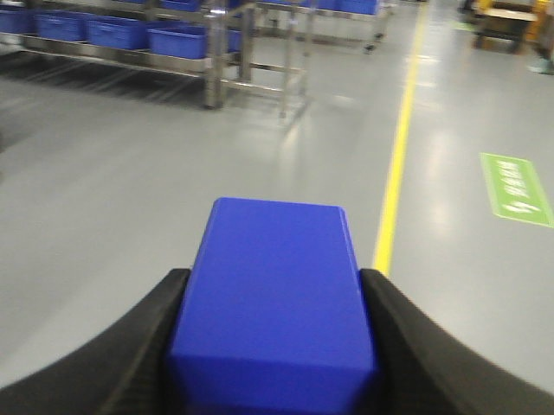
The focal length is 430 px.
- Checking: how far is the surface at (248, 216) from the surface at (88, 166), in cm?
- approximately 227.8 centimetres
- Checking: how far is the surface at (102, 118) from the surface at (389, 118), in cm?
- approximately 194.0 centimetres
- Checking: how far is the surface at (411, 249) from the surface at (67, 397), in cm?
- approximately 182.6 centimetres
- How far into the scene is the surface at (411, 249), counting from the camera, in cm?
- approximately 178.0 centimetres
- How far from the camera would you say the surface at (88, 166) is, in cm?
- approximately 220.5 centimetres
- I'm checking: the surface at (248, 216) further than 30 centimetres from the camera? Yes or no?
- no
